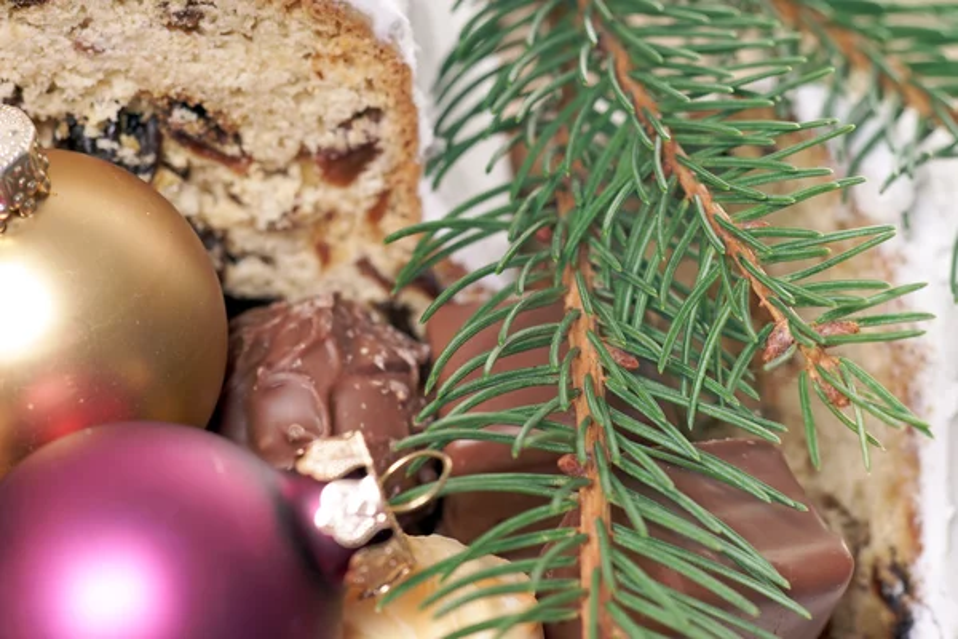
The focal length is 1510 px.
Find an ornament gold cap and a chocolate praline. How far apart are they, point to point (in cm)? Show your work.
Ornament gold cap: pixel (366, 508), depth: about 16.3 cm
Chocolate praline: pixel (320, 379), depth: about 20.2 cm
Gap in the image plane: about 1.5 cm
Depth gap = 20.2 - 16.3 = 3.9 cm
Straight-line distance = sqrt(gap in the image plane^2 + depth gap^2) = sqrt(1.5^2 + 3.9^2) = 4.2 cm
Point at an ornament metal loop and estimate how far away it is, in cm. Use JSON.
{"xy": [433, 486], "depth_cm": 16.2}
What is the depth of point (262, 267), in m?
0.22
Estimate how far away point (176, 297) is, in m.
0.18
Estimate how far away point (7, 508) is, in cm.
15.8
